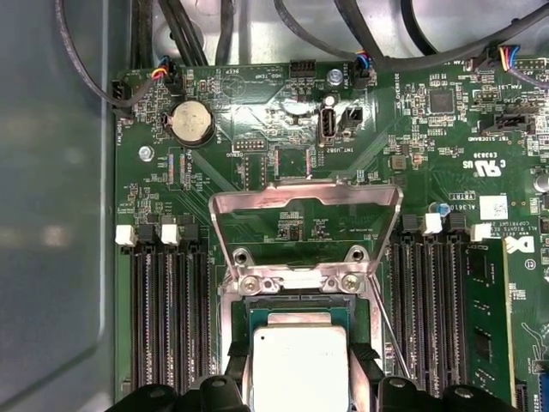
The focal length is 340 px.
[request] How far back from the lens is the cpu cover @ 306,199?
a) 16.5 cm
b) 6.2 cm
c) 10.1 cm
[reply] a
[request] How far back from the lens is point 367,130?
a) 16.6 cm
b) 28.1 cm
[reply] a
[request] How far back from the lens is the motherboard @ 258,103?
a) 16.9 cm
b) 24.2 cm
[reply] a
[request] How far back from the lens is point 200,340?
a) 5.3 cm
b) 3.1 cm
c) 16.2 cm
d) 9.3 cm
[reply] c
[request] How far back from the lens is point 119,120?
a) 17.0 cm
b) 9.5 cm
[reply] a
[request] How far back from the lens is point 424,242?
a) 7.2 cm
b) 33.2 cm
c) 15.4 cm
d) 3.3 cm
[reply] c
